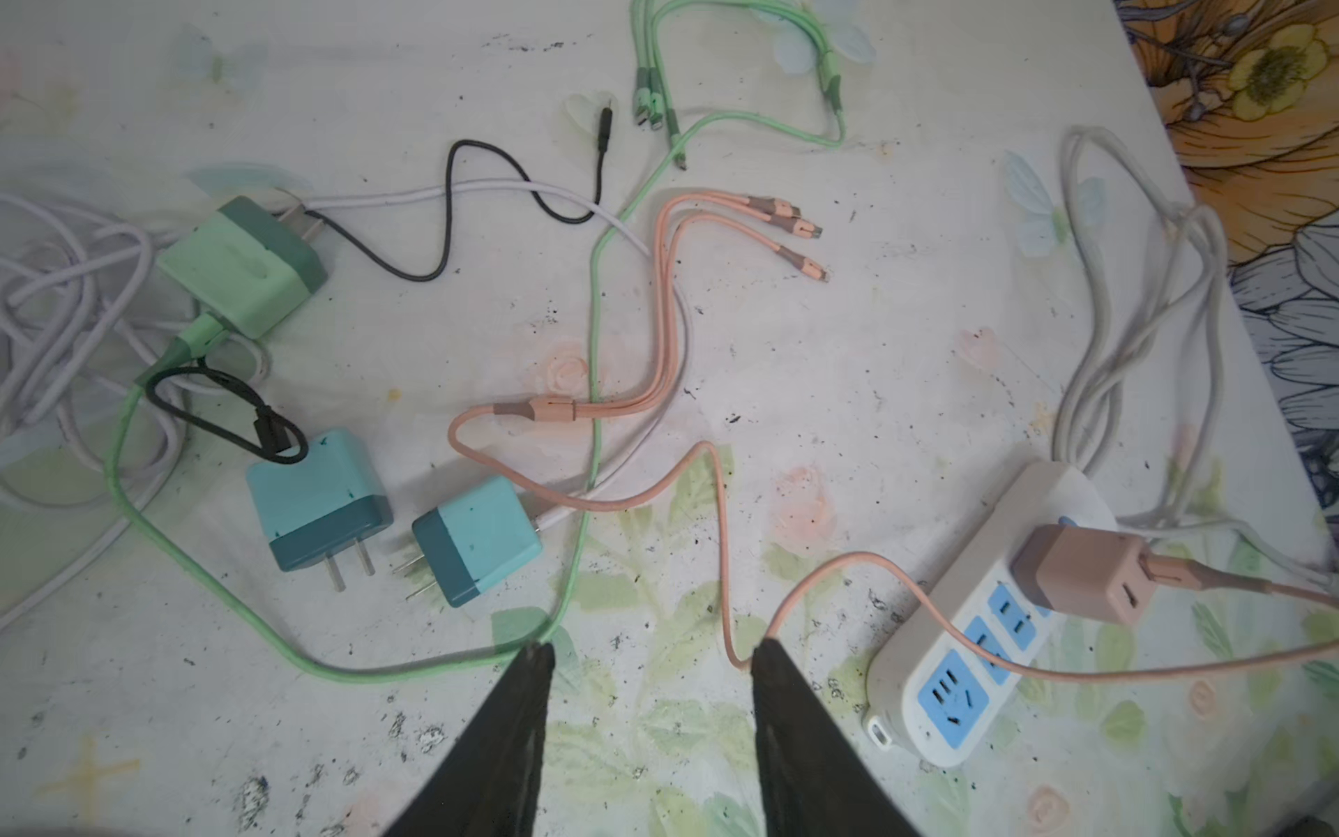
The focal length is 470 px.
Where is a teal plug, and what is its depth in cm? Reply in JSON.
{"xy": [323, 507], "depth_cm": 19.8}
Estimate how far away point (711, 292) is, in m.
0.29
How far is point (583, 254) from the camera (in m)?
0.27
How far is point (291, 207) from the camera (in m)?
0.24
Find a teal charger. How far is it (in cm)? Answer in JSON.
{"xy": [476, 536], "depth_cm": 20.9}
